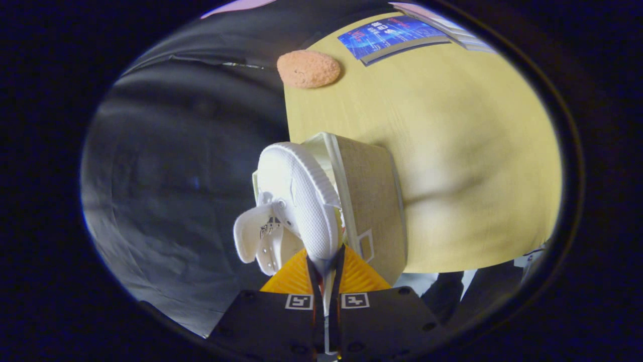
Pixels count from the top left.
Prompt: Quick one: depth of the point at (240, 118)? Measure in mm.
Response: 546 mm

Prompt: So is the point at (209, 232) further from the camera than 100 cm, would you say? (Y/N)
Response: N

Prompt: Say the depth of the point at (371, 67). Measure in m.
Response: 0.319 m

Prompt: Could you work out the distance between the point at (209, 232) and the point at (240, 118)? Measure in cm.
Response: 50.9 cm

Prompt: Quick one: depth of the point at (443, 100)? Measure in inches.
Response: 9.2 in

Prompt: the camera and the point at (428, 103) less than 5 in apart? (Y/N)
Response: N

